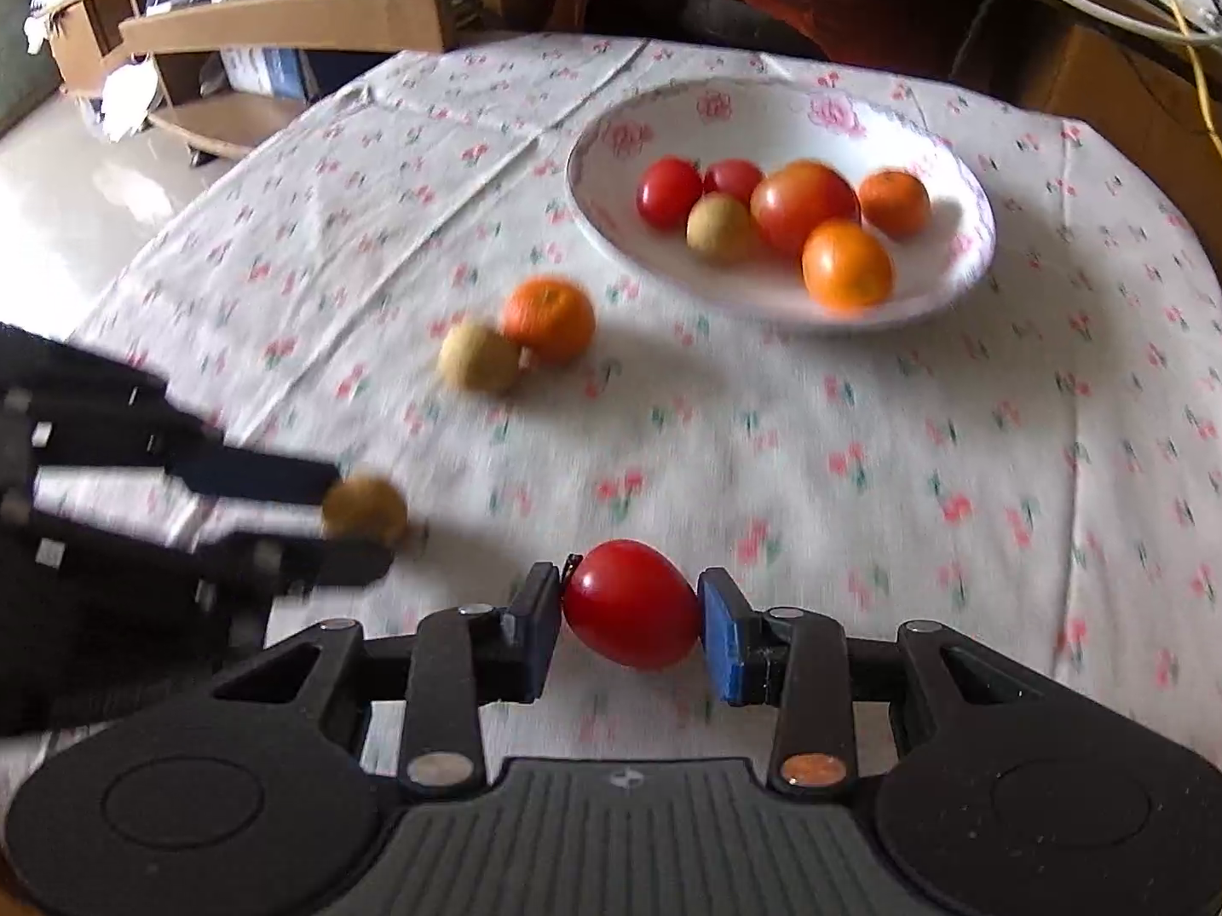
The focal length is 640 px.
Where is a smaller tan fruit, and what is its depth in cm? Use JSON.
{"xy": [723, 233], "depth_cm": 23.2}
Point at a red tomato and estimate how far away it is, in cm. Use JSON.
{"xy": [632, 609], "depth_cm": 13.0}
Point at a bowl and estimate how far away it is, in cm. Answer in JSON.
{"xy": [770, 124], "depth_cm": 29.6}
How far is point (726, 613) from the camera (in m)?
0.108
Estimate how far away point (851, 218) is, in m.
0.220
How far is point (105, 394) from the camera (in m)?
0.133
